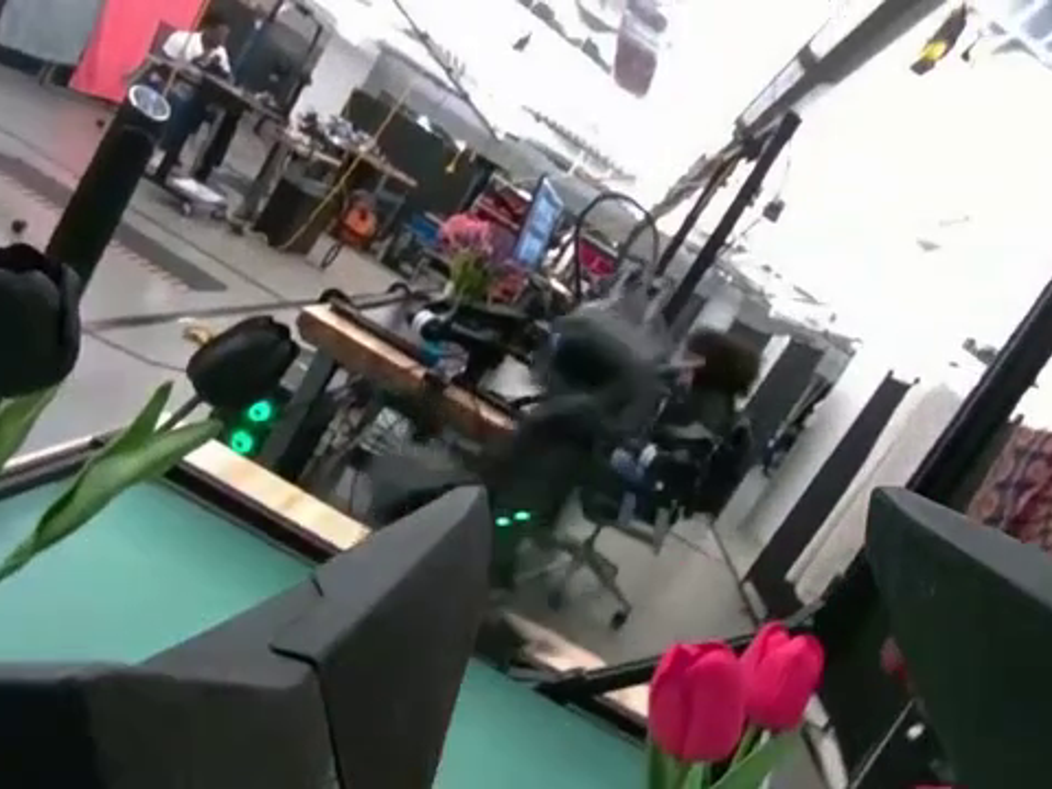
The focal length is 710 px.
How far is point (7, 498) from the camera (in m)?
0.589
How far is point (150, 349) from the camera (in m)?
2.949
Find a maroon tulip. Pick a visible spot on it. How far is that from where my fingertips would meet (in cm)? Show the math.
Where the fingertips would meet: pixel (688, 524), depth ≈ 11.0 cm
Maroon tulip: pixel (698, 682), depth ≈ 25.7 cm
Forward = object depth - fingertip depth = 25.7 - 11.0 = 14.7 cm
Right of the fingertips ≈ 1.7 cm
Down from the fingertips ≈ 8.3 cm
Straight-line distance = √(forward² + right² + down²) = √(14.7² + 1.7² + 8.3²) = 17.0 cm
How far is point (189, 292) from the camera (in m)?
3.754
